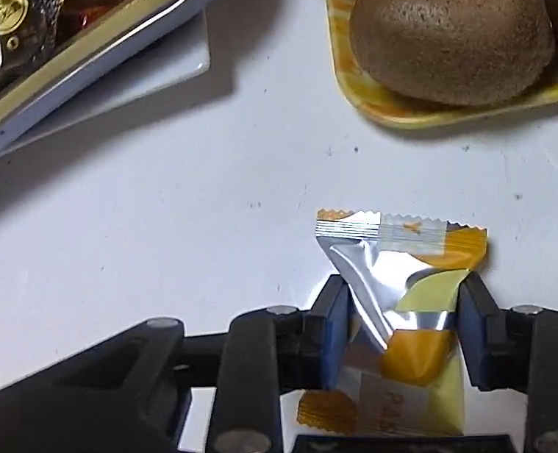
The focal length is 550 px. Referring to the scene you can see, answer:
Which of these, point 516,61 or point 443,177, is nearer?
point 516,61

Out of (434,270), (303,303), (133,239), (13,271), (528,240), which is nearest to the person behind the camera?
(434,270)

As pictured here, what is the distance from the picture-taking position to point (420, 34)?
147mm

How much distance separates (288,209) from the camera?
0.20 metres

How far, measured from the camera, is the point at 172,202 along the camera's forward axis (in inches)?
8.40

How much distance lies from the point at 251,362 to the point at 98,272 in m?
0.15

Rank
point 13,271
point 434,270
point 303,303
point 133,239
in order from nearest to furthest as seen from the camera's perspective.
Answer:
point 434,270 → point 303,303 → point 133,239 → point 13,271

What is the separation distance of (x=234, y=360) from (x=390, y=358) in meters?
0.06

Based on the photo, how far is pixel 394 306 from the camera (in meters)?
0.14

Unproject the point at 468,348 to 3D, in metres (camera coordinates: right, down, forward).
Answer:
(0.041, 0.028, 0.116)

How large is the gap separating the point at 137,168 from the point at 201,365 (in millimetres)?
144

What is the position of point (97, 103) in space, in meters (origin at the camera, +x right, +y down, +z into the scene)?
(-0.076, -0.047, 0.213)

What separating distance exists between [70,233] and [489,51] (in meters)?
0.18

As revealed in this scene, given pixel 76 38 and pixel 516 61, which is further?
pixel 76 38

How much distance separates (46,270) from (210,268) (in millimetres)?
84

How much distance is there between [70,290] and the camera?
0.726ft

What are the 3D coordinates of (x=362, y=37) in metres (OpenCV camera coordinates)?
(0.025, -0.058, 0.161)

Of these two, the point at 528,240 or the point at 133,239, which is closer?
the point at 528,240

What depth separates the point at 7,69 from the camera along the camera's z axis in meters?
0.18

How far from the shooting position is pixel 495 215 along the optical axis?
170 mm

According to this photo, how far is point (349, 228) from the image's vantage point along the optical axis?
0.494 ft

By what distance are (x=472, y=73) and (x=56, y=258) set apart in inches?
7.24

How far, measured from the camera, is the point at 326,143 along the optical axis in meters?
0.20
